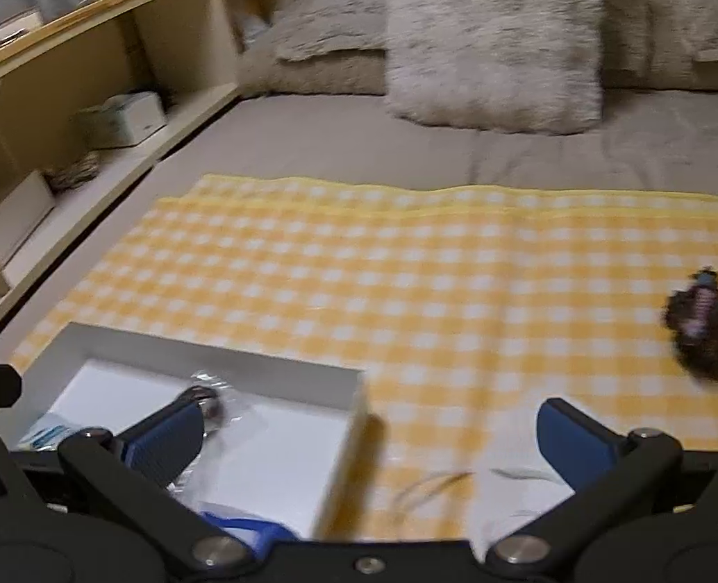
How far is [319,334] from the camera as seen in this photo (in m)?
0.482

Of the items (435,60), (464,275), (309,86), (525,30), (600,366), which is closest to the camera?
(600,366)

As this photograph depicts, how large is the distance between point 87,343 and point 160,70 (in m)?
0.851

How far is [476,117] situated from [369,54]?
10.84 inches

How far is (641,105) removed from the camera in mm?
714

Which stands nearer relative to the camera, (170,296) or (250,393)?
(250,393)

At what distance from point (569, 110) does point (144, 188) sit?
660 mm

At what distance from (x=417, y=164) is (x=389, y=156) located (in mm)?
54

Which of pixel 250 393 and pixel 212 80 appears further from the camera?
pixel 212 80

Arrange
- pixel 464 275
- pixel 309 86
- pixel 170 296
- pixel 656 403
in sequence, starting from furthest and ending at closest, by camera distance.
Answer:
1. pixel 309 86
2. pixel 170 296
3. pixel 464 275
4. pixel 656 403

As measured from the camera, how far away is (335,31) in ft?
2.848

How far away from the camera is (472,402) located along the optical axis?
38.7 centimetres

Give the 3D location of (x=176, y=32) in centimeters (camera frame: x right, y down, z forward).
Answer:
(-41.1, -56.9, 99.1)

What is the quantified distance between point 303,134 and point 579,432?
2.612ft

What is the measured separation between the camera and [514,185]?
0.607 meters

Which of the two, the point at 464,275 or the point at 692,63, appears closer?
the point at 464,275

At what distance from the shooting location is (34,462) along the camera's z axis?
0.264 feet

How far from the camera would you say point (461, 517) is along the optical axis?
314 millimetres

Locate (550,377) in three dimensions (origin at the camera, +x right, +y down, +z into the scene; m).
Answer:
(0.152, 0.069, 0.386)

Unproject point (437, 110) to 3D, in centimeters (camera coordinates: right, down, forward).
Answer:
(12.0, -28.0, 76.1)

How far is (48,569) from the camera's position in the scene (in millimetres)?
47

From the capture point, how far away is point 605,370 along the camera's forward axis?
1.227 ft

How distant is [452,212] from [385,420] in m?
0.285
